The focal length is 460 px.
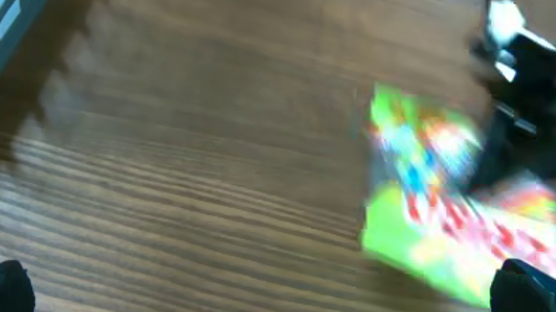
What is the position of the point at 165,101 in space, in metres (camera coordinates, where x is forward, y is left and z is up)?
(0.314, 0.079, 0.038)

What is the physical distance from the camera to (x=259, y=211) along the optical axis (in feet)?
0.977

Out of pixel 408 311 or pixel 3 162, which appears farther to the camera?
pixel 408 311

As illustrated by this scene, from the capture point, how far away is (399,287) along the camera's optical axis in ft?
0.993

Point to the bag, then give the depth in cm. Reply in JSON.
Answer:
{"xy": [449, 200], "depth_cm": 29.6}

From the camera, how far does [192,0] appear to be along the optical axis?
36.6 cm

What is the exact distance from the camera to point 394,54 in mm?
408

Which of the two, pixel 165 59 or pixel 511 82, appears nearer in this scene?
pixel 511 82

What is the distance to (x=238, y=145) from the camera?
316 millimetres

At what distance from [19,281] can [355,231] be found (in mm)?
245

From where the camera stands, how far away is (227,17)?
1.208ft

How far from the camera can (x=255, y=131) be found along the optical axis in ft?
1.065

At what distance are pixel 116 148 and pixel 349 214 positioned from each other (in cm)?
16.1

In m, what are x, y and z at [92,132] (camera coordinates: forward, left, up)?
(0.288, 0.119, 0.015)

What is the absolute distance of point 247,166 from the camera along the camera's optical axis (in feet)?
1.018

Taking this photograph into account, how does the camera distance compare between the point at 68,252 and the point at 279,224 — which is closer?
the point at 68,252

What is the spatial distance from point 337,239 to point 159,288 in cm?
11.6

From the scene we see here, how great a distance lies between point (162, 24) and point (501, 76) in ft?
0.804
